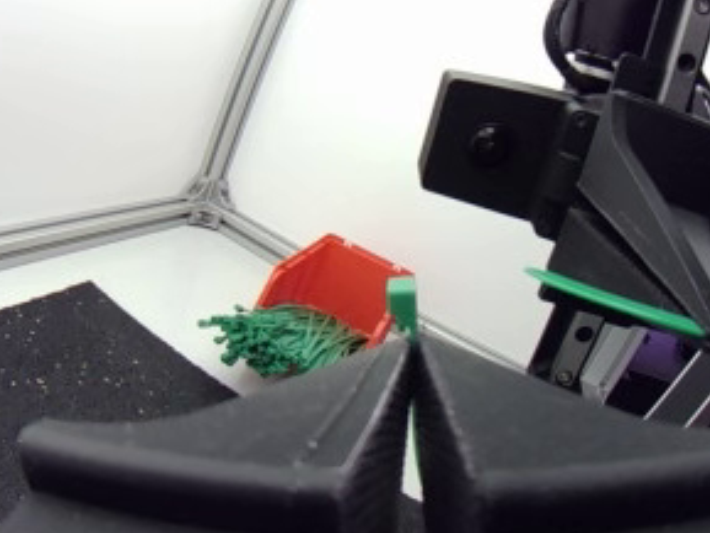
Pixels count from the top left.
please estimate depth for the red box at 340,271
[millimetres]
802 mm.
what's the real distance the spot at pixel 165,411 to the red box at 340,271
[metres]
0.355 m.
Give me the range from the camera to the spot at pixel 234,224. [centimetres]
98.0 cm.
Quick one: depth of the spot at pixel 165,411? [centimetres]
52.1 cm.
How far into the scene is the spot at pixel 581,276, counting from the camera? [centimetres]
14.5 cm.
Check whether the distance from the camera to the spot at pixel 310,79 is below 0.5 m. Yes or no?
No.
